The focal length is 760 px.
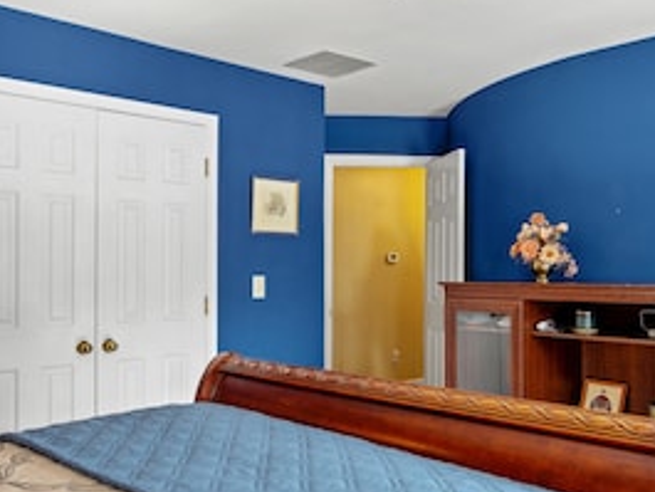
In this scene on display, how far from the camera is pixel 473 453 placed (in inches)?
73.5

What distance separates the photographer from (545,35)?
12.5 ft

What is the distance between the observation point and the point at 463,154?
4907mm

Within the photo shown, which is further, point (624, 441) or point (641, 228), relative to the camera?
point (641, 228)

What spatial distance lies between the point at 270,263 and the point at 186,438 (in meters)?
2.50

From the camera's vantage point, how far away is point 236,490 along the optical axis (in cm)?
158

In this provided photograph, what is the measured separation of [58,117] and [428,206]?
104 inches

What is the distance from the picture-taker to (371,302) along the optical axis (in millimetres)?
6990

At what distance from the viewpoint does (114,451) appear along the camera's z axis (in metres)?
1.92

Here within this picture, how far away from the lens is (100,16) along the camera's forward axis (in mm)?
3582

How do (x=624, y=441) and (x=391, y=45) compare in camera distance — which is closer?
(x=624, y=441)

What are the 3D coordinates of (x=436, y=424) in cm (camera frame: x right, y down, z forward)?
(29, 48, 199)

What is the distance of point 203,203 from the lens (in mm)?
4143

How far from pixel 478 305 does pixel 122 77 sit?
7.05 ft

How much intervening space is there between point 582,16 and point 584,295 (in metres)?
1.29

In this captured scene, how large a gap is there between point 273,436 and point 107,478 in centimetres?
46

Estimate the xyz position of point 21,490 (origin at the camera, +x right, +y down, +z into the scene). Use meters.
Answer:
(-0.68, 0.54, 1.67)

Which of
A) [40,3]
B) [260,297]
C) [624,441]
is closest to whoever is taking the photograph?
[624,441]

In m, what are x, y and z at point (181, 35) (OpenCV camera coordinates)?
(-0.72, -1.04, 3.84)

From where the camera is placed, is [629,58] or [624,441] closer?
[624,441]

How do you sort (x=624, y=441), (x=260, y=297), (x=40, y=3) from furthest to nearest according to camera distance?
(x=260, y=297)
(x=40, y=3)
(x=624, y=441)

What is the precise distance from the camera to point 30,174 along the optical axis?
3.53 meters

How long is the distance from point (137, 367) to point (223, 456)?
84.8 inches
